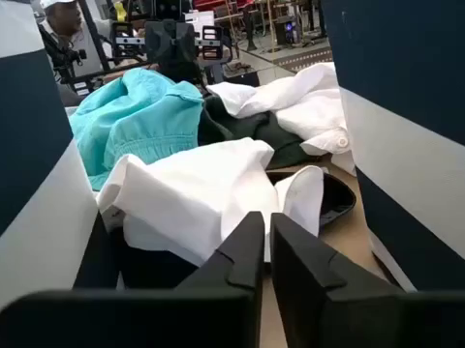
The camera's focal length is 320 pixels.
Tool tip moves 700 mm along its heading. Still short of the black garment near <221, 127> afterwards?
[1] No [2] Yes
1
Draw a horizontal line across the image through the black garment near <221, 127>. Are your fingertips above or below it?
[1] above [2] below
2
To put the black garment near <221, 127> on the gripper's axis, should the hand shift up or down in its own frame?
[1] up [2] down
2
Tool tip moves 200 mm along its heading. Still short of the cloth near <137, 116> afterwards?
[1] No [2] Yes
2
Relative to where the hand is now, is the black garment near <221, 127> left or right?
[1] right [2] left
2
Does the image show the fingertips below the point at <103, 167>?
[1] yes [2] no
1
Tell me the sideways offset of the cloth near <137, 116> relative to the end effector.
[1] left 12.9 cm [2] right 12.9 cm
1
